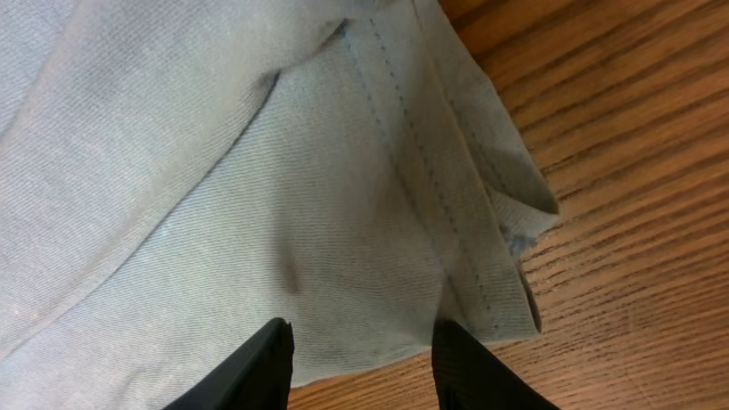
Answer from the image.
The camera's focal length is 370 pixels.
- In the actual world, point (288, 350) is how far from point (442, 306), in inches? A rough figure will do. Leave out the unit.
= 2
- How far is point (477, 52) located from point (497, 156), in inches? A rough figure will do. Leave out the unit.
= 1
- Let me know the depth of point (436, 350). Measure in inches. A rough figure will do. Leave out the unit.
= 4
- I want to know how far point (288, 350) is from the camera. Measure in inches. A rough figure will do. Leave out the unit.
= 4
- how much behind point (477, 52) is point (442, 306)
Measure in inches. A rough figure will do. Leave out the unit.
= 1
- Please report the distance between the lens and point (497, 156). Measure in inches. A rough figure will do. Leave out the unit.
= 4
